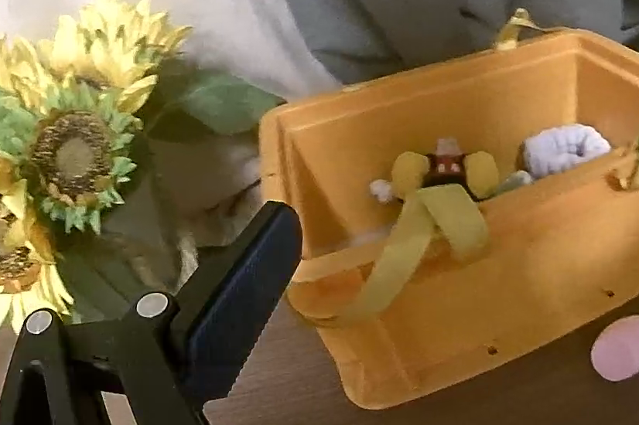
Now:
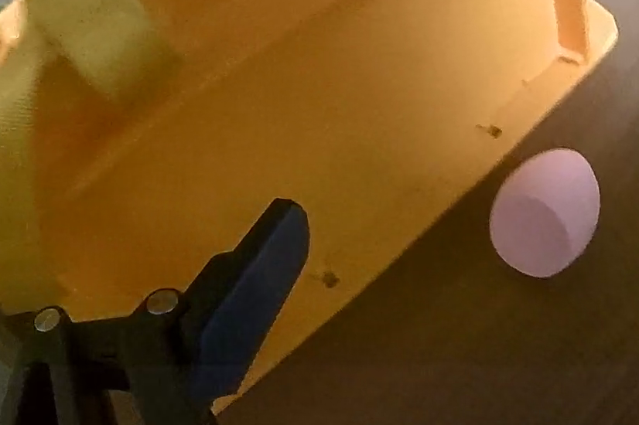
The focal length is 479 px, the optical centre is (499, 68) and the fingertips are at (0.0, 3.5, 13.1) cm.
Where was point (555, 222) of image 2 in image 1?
[628, 353]
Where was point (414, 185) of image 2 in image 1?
[556, 312]
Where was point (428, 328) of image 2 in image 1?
[540, 390]
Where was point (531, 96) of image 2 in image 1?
[638, 278]
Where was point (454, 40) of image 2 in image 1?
[607, 245]
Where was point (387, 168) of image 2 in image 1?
[548, 301]
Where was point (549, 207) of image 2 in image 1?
[627, 345]
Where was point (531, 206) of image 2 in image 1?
[618, 342]
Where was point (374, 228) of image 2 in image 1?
[527, 329]
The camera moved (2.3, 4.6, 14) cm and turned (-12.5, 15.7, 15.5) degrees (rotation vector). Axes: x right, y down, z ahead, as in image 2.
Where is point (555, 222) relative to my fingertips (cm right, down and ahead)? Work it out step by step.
Match in image 1: (628, 353)
Lens distortion: too large to triangulate
Depth by eye ≈ 15.5 cm
Right of the camera ≈ 1.9 cm
Down from the camera ≈ 5.2 cm
Offset = (right, down, depth) - fingertips = (1.9, 5.2, 15.5) - (0.0, 3.5, 13.1) = (1.9, 1.7, 2.4) cm
Is that point where the fingertips would close? no
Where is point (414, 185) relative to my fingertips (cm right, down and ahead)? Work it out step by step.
Match in image 1: (556, 312)
Lens distortion: too large to triangulate
Depth by eye ≈ 18.6 cm
Right of the camera ≈ -3.4 cm
Down from the camera ≈ 4.7 cm
Offset = (right, down, depth) - fingertips = (-3.4, 4.7, 18.6) - (0.0, 3.5, 13.1) = (-3.4, 1.2, 5.5) cm
Is that point where the fingertips would close? no
